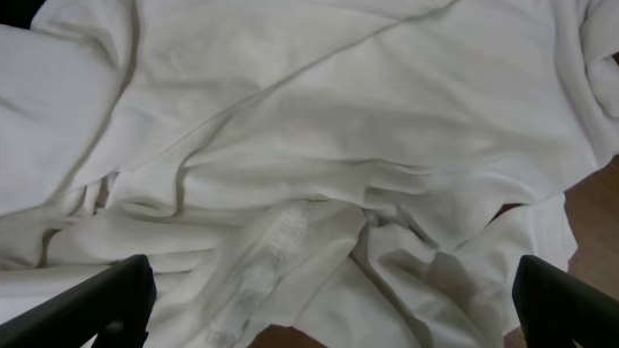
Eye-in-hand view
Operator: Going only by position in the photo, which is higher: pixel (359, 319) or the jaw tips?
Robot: The jaw tips.
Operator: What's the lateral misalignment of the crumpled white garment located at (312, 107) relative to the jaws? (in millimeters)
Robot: Left 12 mm.
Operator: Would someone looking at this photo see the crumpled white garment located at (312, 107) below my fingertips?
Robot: No.
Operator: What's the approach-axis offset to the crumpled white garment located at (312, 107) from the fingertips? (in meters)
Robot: 0.109 m.
